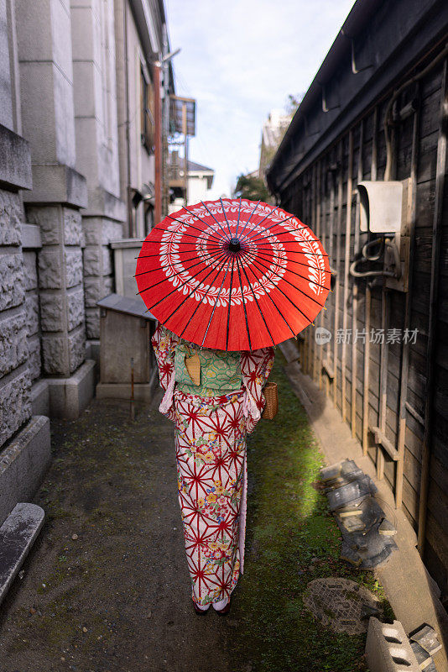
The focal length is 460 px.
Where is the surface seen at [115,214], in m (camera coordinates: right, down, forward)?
(-1.82, -2.03, 7.73)

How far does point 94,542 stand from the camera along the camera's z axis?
11.0 feet

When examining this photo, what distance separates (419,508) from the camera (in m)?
2.95

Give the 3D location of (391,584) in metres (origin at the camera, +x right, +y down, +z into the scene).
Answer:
(1.04, 1.54, 2.87)

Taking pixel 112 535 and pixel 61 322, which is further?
pixel 61 322

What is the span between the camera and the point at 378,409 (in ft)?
12.6

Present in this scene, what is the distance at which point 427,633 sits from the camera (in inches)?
95.6

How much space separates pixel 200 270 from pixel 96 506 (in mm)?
2482

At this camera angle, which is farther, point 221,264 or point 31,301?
point 31,301

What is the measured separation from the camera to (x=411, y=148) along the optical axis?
127 inches

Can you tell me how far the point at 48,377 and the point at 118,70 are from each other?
6497mm

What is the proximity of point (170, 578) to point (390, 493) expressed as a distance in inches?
69.7

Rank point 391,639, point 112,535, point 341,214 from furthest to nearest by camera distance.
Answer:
point 341,214 → point 112,535 → point 391,639

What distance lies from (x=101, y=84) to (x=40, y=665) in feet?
24.8

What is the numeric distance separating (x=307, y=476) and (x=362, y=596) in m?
1.56

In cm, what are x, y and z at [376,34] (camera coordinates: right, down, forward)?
(116, -230, 353)

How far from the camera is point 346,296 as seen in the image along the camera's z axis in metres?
4.82

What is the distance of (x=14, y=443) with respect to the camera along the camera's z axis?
3562mm

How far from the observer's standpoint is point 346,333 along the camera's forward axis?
192 inches

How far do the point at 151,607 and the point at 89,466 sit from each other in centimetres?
191

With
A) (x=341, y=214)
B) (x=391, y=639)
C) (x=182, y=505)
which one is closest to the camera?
(x=391, y=639)

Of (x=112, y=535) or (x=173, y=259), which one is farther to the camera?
(x=112, y=535)

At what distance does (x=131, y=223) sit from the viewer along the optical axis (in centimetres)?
995
